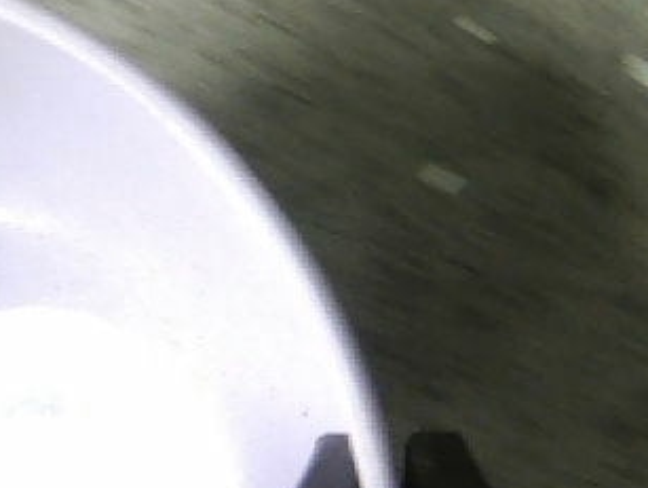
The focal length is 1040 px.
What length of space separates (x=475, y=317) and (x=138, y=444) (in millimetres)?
60

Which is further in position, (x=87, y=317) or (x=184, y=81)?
(x=184, y=81)

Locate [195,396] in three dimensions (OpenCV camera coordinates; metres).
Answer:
(-0.020, 0.024, 0.167)

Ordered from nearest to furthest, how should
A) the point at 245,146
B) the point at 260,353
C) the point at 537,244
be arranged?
the point at 260,353 < the point at 537,244 < the point at 245,146

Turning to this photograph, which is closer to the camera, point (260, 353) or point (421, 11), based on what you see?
point (260, 353)

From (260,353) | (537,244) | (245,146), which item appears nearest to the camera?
(260,353)

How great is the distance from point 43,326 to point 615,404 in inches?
3.65

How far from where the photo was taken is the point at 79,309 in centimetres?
17.0

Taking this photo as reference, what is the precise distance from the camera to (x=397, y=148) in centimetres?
18.7

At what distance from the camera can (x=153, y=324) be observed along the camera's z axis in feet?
0.548

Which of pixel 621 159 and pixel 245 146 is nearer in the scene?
pixel 621 159

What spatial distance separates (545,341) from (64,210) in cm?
8.0

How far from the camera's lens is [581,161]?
0.175 metres

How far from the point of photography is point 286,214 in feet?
0.641

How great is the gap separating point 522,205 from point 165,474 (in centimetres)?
7.4

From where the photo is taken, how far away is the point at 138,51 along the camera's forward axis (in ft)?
0.702

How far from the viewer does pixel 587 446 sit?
0.551ft

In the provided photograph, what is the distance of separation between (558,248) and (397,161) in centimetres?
3.3

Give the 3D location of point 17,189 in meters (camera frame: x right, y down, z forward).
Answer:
(-0.045, -0.008, 0.159)

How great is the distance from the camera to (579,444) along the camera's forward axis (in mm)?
169

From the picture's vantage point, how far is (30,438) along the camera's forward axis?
0.565 ft

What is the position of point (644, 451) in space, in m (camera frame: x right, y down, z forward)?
(0.051, 0.033, 0.164)

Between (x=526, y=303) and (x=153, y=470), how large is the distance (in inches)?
2.64
